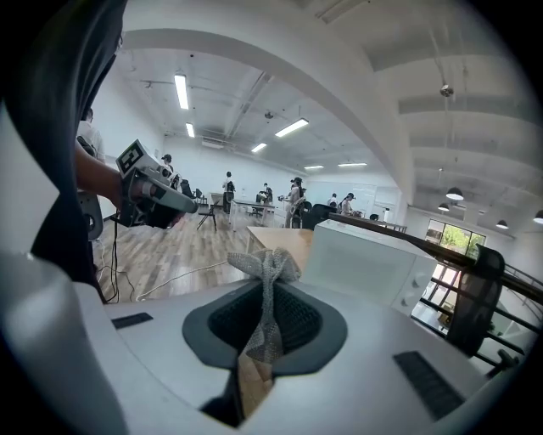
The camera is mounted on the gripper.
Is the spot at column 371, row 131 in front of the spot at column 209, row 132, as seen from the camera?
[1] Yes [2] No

1

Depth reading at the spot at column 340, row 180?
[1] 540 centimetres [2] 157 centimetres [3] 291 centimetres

1

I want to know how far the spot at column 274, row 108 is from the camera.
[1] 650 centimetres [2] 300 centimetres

2

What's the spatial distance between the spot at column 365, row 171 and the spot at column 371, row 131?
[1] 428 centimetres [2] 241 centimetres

1

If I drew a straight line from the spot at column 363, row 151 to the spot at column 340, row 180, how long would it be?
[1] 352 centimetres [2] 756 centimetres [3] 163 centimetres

3

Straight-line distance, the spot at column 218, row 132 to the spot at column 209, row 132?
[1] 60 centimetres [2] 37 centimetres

2

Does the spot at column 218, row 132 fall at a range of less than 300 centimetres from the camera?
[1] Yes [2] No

2

